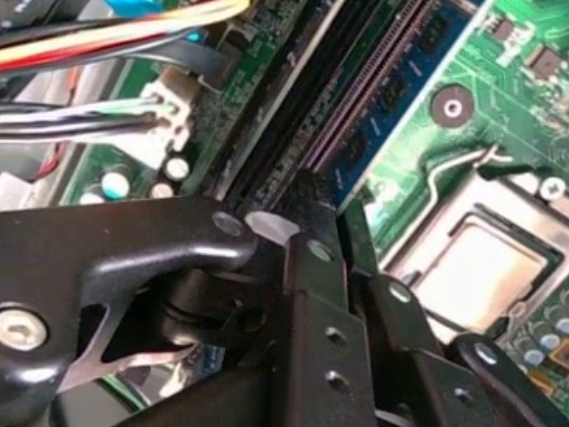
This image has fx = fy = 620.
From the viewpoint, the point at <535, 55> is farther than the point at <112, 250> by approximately 7.0 cm.
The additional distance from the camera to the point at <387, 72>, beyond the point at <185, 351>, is 4.7 cm.
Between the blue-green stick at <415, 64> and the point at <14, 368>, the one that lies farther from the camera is the blue-green stick at <415, 64>.
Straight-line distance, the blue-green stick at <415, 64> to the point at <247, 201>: 5.8 cm.
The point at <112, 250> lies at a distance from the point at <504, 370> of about 7.8 cm.
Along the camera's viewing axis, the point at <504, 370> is 11.9 cm out.
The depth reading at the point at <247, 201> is 17.5 cm.
